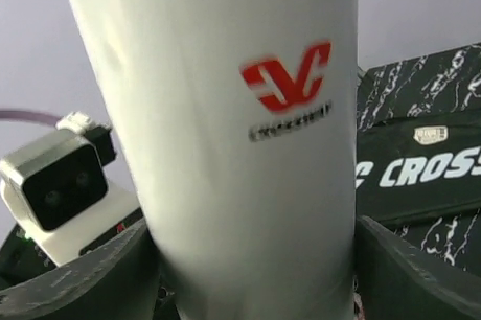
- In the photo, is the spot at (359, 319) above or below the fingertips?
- The spot at (359, 319) appears below the fingertips in the photo.
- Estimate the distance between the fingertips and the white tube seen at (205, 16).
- It's 0.090m.
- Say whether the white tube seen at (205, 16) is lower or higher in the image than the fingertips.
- The white tube seen at (205, 16) is higher in the image.
